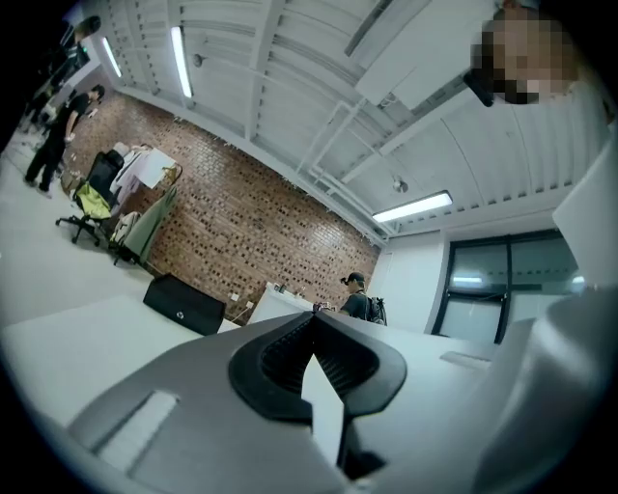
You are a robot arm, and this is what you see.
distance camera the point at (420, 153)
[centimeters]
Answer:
The point at (420, 153) sits about 127.3 cm away.
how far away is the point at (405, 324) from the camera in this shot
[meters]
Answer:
The point at (405, 324) sits about 1.659 m away.
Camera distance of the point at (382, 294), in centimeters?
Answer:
Estimated at 229.9 cm.
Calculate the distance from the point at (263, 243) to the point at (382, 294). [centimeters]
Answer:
Estimated: 215.2 cm.
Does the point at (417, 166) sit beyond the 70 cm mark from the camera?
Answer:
yep
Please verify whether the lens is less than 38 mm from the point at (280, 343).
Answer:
nope
